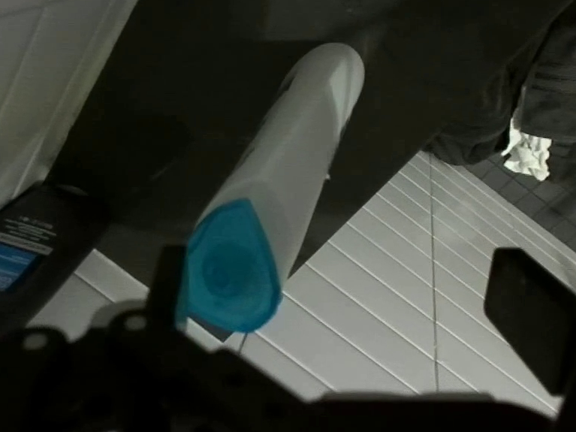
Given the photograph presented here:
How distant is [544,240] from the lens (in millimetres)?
1356

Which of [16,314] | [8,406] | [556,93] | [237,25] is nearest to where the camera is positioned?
[8,406]

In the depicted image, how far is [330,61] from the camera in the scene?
34.2 cm

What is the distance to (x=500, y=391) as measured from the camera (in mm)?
737

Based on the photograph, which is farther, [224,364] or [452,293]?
[452,293]

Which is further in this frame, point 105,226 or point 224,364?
point 105,226

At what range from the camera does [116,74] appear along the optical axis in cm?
40.6

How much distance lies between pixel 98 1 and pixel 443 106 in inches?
8.92

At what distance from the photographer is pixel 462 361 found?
73.0 centimetres

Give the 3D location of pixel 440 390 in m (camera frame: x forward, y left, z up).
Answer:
(0.654, -0.173, -0.200)

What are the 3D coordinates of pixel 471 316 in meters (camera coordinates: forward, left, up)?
(0.833, -0.264, -0.146)

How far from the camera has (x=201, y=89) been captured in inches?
15.52

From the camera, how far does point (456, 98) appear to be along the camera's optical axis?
1.183 ft

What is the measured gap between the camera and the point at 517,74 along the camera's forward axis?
117.4 centimetres

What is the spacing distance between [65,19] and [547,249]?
4.139 ft

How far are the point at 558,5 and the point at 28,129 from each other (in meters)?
0.34

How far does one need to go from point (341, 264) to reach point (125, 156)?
0.36 m

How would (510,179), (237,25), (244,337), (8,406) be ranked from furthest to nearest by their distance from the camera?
1. (510,179)
2. (244,337)
3. (237,25)
4. (8,406)

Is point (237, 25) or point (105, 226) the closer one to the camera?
point (237, 25)

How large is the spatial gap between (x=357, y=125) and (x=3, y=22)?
0.23m

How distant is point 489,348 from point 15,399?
0.80 meters

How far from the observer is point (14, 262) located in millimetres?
371

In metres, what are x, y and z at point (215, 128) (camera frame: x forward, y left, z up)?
(0.406, 0.055, 0.066)
